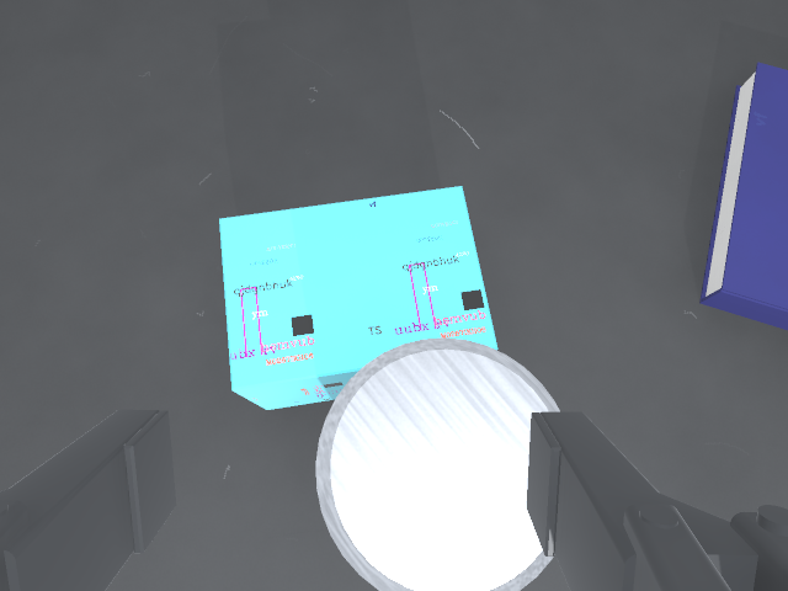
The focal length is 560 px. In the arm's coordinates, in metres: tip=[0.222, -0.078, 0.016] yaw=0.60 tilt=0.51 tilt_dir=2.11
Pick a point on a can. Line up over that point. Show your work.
Can: pixel (434, 469)
Going straight down, the gripper lands at: (355, 462)
Error right in the image: about 0.019 m
Error up in the image: about -0.002 m
Image right, in the arm's axes = (cos(yaw), sin(yaw)) = (cos(0.60), sin(0.60)) = (0.825, 0.565)
Image up, in the arm's axes = (-sin(yaw), cos(yaw)) = (-0.565, 0.825)
Move = error right * image right + error up * image up = 0.019 * (0.825, 0.565) + (-0.002) * (-0.565, 0.825) = (0.017, 0.009) m
Target = tip + move = (0.222, -0.078) + (0.017, 0.009) = (0.239, -0.069) m
Distance to move = sqrt(0.017^2 + 0.009^2) = 0.019 m
Lined up to begin with (within 0.02 m)? 0.019 < 0.02, so yes
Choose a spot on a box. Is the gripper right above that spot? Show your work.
Box: pixel (346, 289)
Going straight down, the gripper lands at: (355, 462)
Error right in the image: about -0.008 m
Error up in the image: about 0.063 m
Image right, in the arm's axes = (cos(yaw), sin(yaw)) = (cos(0.60), sin(0.60)) = (0.825, 0.565)
Image up, in the arm's axes = (-sin(yaw), cos(yaw)) = (-0.565, 0.825)
Move = error right * image right + error up * image up = -0.008 * (0.825, 0.565) + 0.063 * (-0.565, 0.825) = (-0.042, 0.047) m
Target = tip + move = (0.222, -0.078) + (-0.042, 0.047) = (0.180, -0.031) m
Distance to move = sqrt((-0.042)^2 + 0.047^2) = 0.063 m
Lined up (within 0.02 m)? 0.063 >= 0.02, so no
